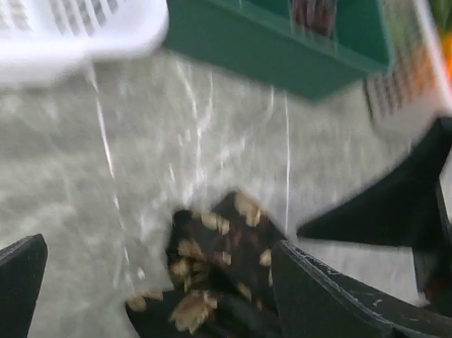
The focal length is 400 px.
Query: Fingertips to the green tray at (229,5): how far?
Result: 22.3 centimeters
